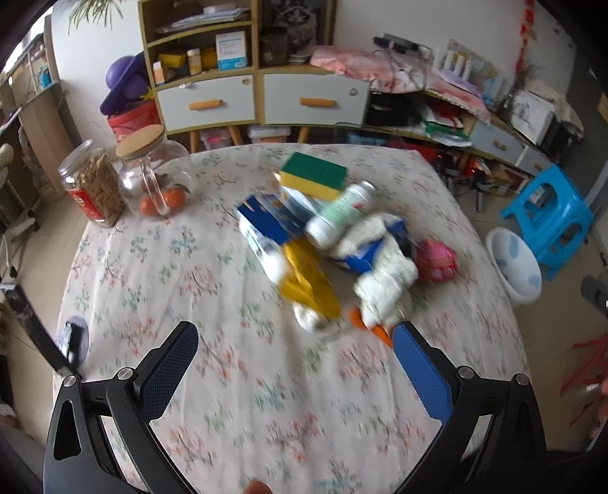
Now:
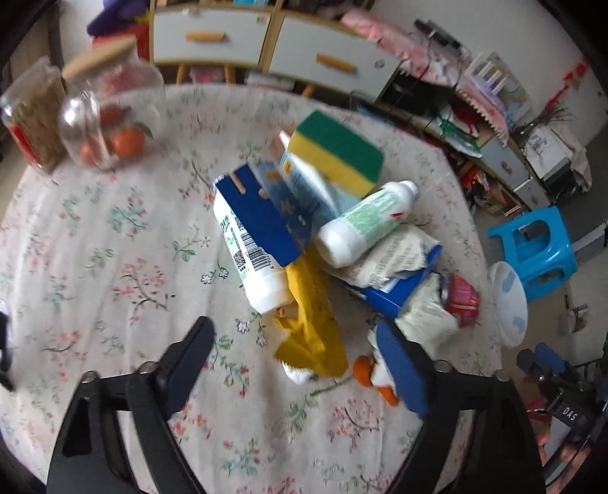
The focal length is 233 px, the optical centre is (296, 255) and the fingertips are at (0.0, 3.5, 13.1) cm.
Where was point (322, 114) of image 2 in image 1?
[300, 154]
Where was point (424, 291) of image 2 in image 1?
[387, 250]
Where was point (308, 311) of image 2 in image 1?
[300, 269]
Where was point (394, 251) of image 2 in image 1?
[361, 229]
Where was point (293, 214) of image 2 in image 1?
[287, 220]
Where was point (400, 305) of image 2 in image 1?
[370, 263]
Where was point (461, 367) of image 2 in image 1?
[461, 318]
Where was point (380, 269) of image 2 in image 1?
[352, 242]
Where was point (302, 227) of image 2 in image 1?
[297, 229]
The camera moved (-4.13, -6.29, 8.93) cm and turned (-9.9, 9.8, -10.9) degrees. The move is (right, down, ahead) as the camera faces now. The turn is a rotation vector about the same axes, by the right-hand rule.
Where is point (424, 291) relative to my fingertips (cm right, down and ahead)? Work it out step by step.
In image 1: (387, 250)
Lens distortion: too large to triangulate
Depth by eye: about 16.6 cm
Right of the camera: about 10.3 cm
Down from the camera: about 2.9 cm
From the fingertips = (right, down, depth) - fingertips = (10.3, 2.9, 16.6) - (0.0, 3.5, 13.1) = (10.3, -0.6, 3.5) cm
Between the fingers? no
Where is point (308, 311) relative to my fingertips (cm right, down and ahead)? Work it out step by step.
In image 1: (300, 269)
Lens distortion: small
With the camera's turn undone = (300, 269) rotated by (9.9, -9.8, 10.9) degrees = (261, 225)
Parallax in y = 225 - 311 = -86 px
Pixels from centre = 225 - 255 = -30 px
Depth = (focal length * move down - pixels from centre * move ahead) / parallax = (233 * (-6.29) - (-30) * 8.93) / (-86) = (-1465.57 - (-267.9)) / (-86) = -1197.67 / (-86) = 13.9 cm
Right of the camera = (x - centre x) * depth / focal length = (308 - 296) * 13.9 / 233 = 0.7 cm
Down from the camera = (y - centre y) * depth / focal length = (311 - 255) * 13.9 / 233 = 3.3 cm
From the fingertips = (right, down, depth) - fingertips = (0.7, 3.3, 13.9) - (0.0, 3.5, 13.1) = (0.7, -0.2, 0.8) cm
Between the fingers? maybe
